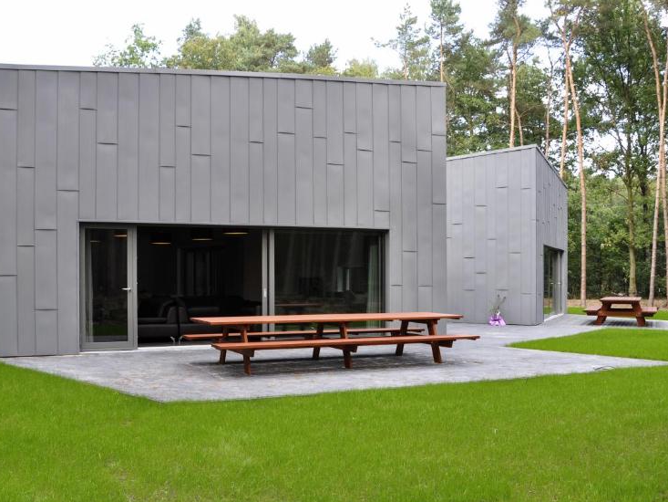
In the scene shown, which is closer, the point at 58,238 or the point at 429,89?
the point at 58,238

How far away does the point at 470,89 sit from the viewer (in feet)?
108

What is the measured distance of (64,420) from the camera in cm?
556

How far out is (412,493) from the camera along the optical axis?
12.6 ft

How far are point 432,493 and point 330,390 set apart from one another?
11.3 ft

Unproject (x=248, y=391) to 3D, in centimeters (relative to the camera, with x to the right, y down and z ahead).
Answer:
(-85, 139, 711)

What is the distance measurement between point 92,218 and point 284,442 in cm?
689

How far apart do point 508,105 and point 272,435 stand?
29.6 metres

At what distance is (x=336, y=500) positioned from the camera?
12.2 feet

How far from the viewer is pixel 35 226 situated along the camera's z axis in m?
10.4

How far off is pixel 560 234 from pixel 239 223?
1344 cm

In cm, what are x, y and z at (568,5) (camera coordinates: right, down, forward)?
(862, -903, 2729)

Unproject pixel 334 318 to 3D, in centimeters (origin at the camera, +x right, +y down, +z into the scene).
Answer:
(1, 85, 903)

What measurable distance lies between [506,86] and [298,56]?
11725 mm

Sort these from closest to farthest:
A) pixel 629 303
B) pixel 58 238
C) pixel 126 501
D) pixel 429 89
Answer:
pixel 126 501, pixel 58 238, pixel 429 89, pixel 629 303

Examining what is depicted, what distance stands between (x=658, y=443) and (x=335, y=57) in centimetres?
3560

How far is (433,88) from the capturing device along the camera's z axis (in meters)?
12.8

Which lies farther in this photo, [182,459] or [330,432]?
[330,432]

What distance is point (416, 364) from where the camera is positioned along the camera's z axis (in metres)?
9.55

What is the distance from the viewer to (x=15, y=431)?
202 inches

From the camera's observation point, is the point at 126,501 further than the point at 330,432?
No

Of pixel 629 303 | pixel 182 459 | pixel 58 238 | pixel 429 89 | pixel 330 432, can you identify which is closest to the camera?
pixel 182 459

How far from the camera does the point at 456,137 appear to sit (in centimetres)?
3338
